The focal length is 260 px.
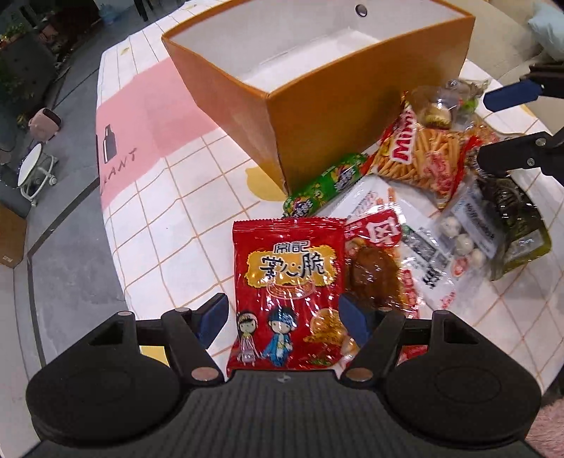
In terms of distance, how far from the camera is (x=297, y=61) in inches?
11.96

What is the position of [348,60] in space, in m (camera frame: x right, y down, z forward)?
(0.039, -0.105, 0.130)

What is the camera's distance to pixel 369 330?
99mm

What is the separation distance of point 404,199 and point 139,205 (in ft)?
0.86

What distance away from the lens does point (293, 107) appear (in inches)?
5.42

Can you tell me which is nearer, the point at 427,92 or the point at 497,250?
the point at 497,250

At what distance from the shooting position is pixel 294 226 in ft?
0.64

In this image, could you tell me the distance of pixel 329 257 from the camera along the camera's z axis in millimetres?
180

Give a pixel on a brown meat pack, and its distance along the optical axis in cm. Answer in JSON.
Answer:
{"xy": [374, 268], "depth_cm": 17.9}

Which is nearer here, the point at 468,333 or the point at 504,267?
the point at 468,333

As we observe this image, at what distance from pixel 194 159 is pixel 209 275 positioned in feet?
0.42

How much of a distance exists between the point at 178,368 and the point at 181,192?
21.6 cm

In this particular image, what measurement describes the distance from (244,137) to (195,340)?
0.600 ft

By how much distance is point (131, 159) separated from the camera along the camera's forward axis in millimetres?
287

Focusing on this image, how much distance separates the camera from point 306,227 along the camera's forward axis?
194 mm

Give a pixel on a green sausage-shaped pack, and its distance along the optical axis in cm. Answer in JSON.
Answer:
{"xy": [323, 189], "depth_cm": 20.2}

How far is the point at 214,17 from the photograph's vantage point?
217 mm

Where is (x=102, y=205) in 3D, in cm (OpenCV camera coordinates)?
(-22.9, -3.9, 27.7)

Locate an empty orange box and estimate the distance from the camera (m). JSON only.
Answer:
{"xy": [353, 102], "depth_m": 0.164}

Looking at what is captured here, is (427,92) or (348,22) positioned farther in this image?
(348,22)

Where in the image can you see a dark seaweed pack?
(518, 226)
